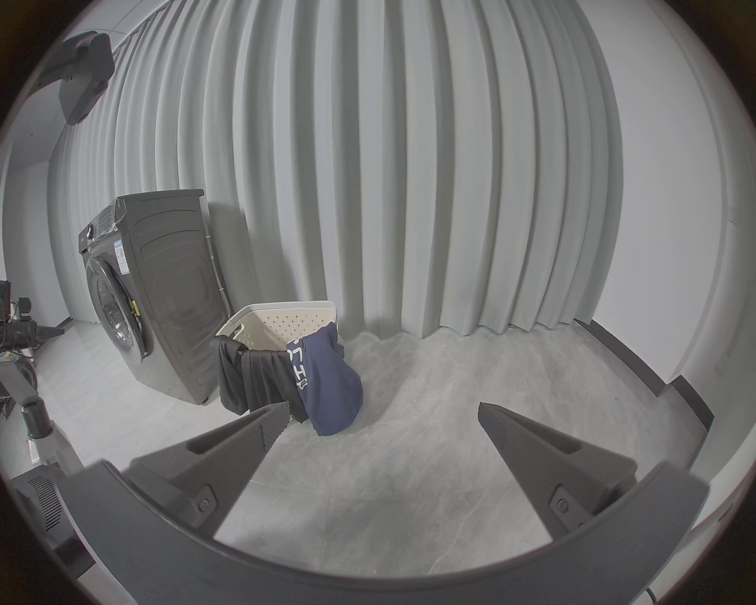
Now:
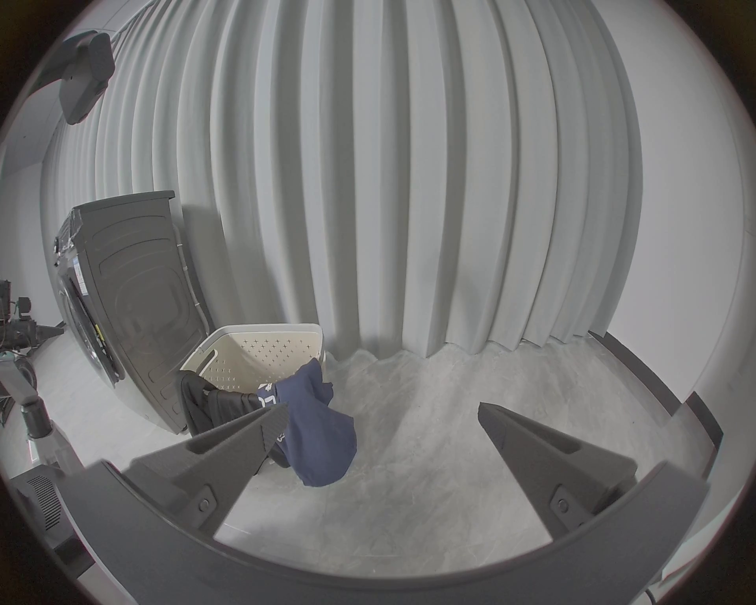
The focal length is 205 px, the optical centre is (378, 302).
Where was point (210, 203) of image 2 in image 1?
[233, 201]
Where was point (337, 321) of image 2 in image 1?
[345, 304]
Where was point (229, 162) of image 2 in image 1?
[253, 166]
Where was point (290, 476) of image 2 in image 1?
[306, 428]
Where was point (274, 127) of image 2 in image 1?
[293, 138]
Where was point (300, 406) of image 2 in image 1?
[321, 355]
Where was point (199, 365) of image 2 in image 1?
[230, 333]
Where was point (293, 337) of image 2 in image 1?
[310, 313]
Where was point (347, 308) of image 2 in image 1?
[353, 293]
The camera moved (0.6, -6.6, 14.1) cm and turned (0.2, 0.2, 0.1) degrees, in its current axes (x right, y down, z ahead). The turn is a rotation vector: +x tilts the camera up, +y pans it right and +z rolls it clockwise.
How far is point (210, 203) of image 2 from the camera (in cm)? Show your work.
Same point in image 1: (233, 201)
Lens distortion: too large to triangulate
Depth by eye ≈ 66.7 cm
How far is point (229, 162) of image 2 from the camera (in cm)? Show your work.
Same point in image 1: (253, 166)
Lens distortion: too large to triangulate
Depth by eye ≈ 57.0 cm
